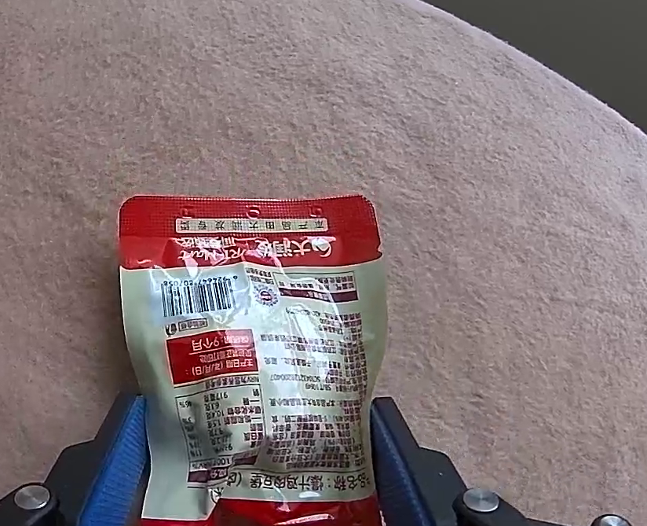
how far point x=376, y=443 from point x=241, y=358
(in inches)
1.5 in
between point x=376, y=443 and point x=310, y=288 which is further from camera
Point x=310, y=288
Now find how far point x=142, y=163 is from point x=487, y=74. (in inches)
6.0 in
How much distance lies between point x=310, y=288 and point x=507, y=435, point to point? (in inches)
2.9 in
